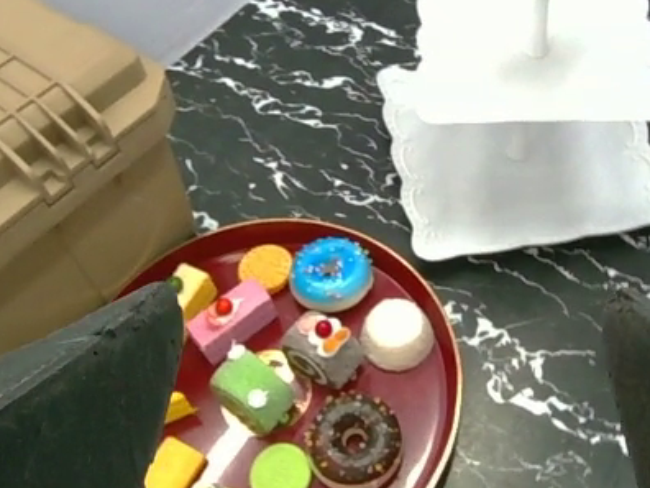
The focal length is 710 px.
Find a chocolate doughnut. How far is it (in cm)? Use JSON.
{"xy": [353, 437], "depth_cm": 51.6}
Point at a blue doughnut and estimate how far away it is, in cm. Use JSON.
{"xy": [334, 271], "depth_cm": 58.6}
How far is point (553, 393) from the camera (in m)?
0.546
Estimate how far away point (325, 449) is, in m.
0.491
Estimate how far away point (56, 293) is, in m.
0.531
